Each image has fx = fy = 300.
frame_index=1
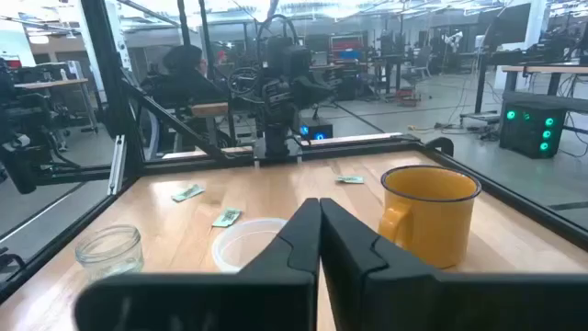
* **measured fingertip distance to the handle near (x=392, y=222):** 237 millimetres
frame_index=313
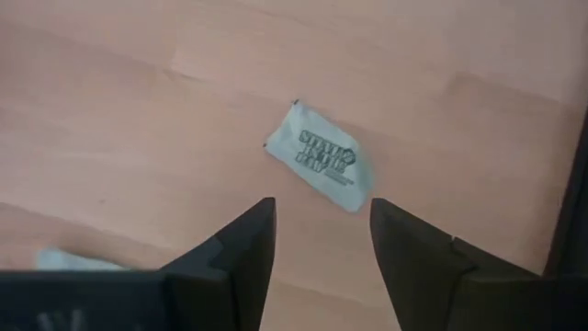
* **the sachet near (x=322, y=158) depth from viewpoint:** 162 millimetres
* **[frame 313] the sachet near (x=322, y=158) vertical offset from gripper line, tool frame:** up: 3 millimetres
